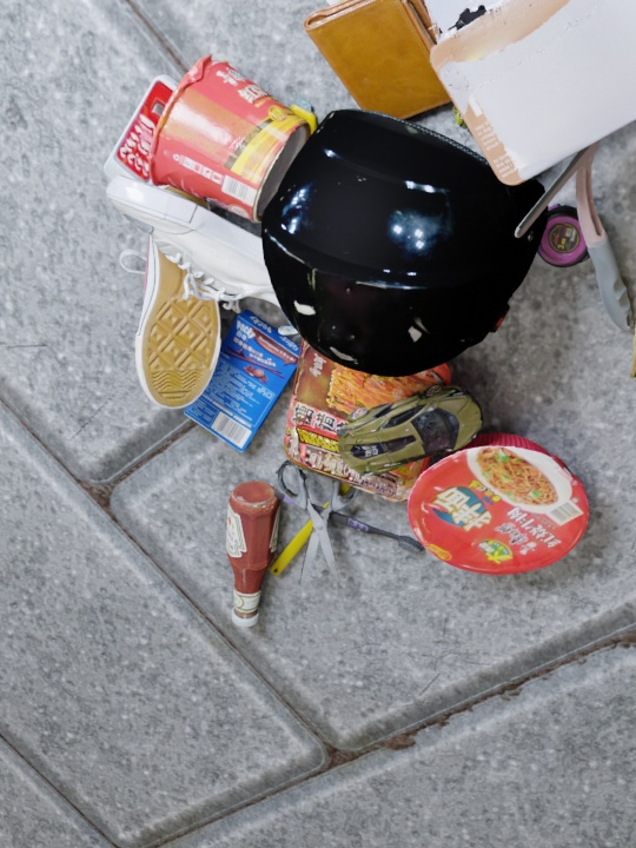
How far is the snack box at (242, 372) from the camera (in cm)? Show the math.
Opposite edges: (274, 329), (210, 432)
Physical size ≈ 13.8 cm
Size in pixels = √((274 − 210)² + (432 − 329)²) = 121 px
Focal length ≈ 1080 px
Distance from the camera = focal length × physical size ÷ size in pixels = 1080 × 13.8 ÷ 121 = 123.2 cm
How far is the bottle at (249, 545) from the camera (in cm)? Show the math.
Opposite edges: (255, 480), (244, 627)
Physical size ≈ 18.2 cm
Size in pixels = √((255 − 244)² + (627 − 480)²) = 147 px
Distance from the camera = focal length × physical size ÷ size in pixels = 1080 × 18.2 ÷ 147 = 133.7 cm
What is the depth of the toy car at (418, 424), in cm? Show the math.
Opposite edges: (340, 454), (479, 407)
Physical size ≈ 15.0 cm
Size in pixels = √((479 − 340)² + (454 − 407)²) = 147 px
Distance from the camera = focal length × physical size ÷ size in pixels = 1080 × 15.0 ÷ 147 = 110.2 cm
